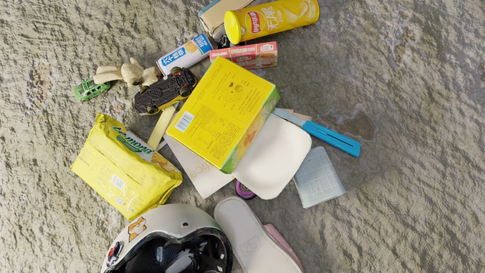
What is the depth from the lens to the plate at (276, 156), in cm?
73.7
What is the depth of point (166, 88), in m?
0.769
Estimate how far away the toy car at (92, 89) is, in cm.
85.2
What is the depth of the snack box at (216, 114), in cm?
75.0
